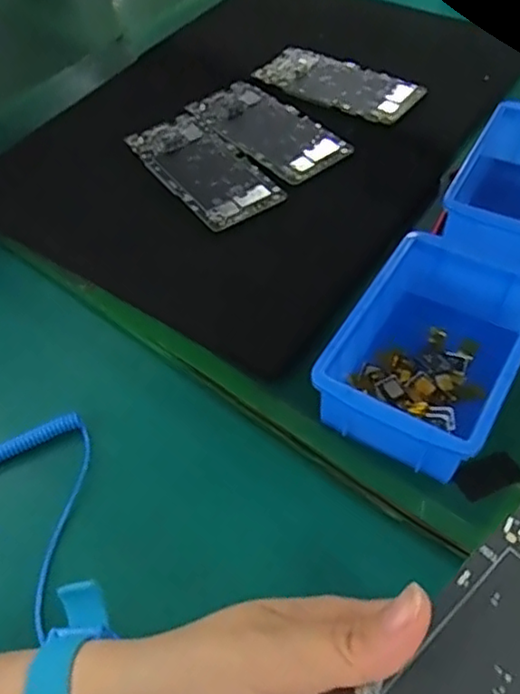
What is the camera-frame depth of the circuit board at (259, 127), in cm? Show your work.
Edge pixels: (185, 108), (352, 152)
Physical size parallel to the image plane ≈ 15.6 cm
Size in pixels = sqrt((352 - 185)^2 + (152 - 108)^2) = 173 px
Focal length ≈ 630 px
Depth = focal length * physical size / size in pixels = 630 * 15.6 / 173 = 56.8 cm
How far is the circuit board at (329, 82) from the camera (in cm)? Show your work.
Edge pixels: (269, 63), (412, 107)
Physical size parallel to the image plane ≈ 14.4 cm
Size in pixels = sqrt((412 - 269)^2 + (107 - 63)^2) = 150 px
Depth = focal length * physical size / size in pixels = 630 * 14.4 / 150 = 60.5 cm
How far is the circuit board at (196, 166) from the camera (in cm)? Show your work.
Edge pixels: (125, 139), (286, 198)
Physical size parallel to the image plane ≈ 14.8 cm
Size in pixels = sqrt((286 - 125)^2 + (198 - 139)^2) = 171 px
Depth = focal length * physical size / size in pixels = 630 * 14.8 / 171 = 54.5 cm
